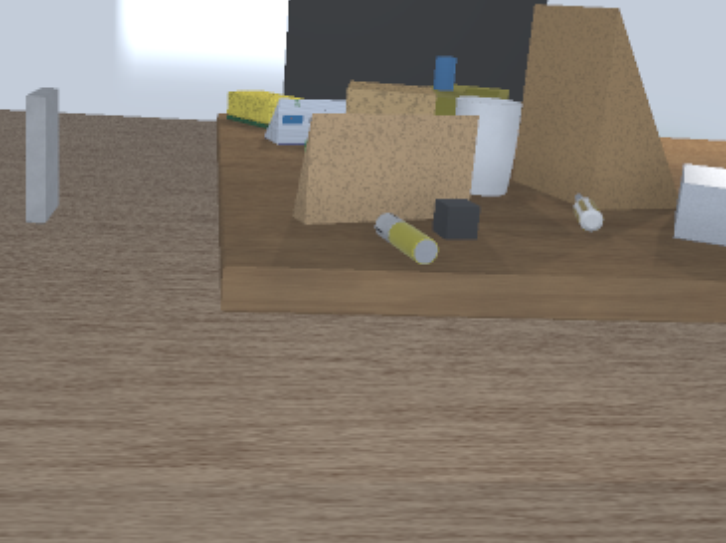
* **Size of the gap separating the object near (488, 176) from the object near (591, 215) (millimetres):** 63 mm
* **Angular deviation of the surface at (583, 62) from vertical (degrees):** 0 degrees
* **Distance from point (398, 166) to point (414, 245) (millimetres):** 118 mm
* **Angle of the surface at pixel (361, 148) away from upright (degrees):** 0 degrees
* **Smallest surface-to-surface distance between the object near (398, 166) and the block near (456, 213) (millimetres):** 31 mm
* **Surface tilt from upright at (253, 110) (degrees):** 0 degrees
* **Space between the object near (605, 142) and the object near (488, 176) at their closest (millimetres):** 33 mm
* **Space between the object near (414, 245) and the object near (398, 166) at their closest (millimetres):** 40 mm
